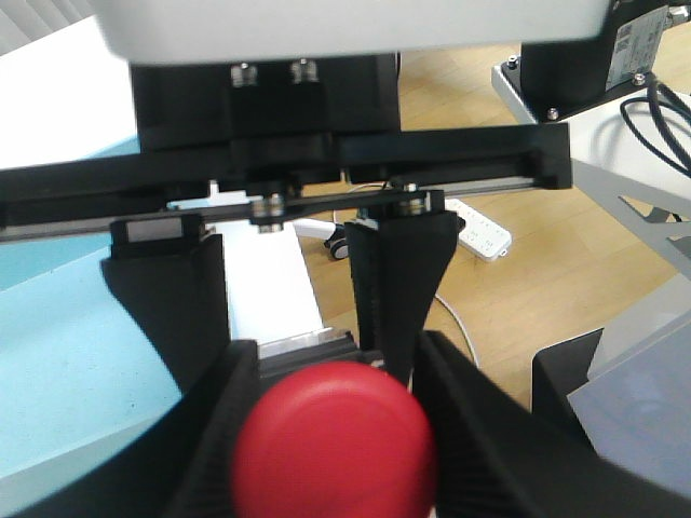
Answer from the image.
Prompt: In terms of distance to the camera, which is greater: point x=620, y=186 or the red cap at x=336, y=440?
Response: Point x=620, y=186

